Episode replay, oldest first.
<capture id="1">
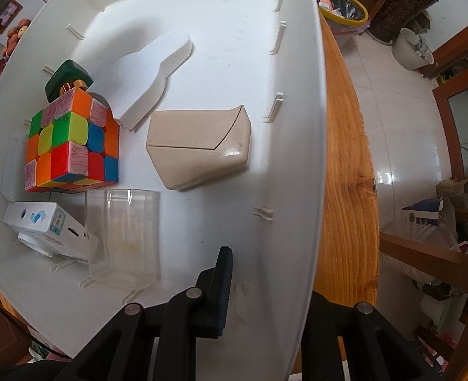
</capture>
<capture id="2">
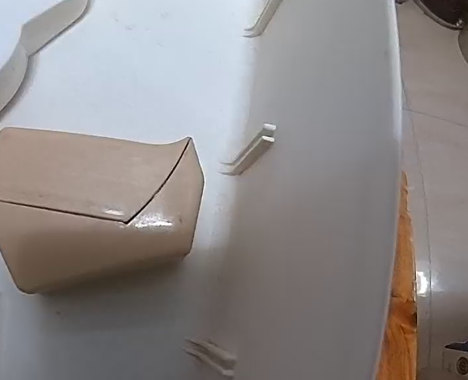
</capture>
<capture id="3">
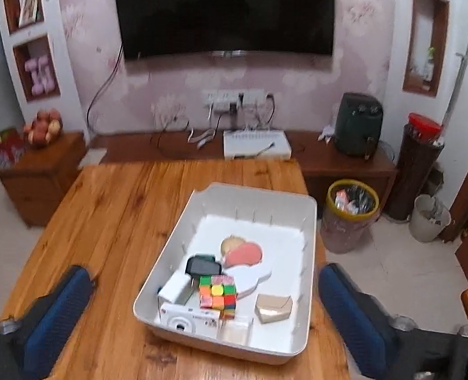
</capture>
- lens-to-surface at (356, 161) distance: 131 cm
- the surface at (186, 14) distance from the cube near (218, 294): 116 cm
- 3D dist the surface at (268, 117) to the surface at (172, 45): 63 cm
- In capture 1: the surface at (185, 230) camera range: 14 cm
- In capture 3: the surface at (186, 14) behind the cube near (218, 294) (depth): 62 cm
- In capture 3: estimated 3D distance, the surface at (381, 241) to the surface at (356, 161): 48 cm
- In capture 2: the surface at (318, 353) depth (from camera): 6 cm
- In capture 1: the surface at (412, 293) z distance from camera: 72 cm
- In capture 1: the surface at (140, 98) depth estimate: 12 cm
